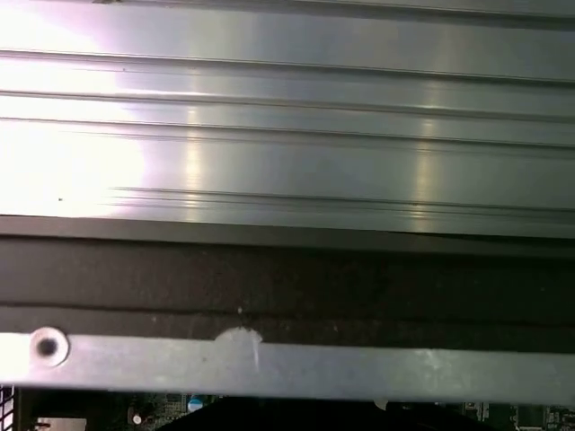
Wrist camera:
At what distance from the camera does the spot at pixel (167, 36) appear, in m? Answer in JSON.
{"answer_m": 0.199}
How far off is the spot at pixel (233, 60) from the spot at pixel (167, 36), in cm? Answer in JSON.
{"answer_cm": 3.9}
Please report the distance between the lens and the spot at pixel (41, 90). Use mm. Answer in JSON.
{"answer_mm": 199}
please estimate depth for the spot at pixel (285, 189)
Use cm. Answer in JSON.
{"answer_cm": 20.8}
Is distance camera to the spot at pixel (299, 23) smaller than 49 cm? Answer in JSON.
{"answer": true}
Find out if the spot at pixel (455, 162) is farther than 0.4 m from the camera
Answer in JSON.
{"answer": false}
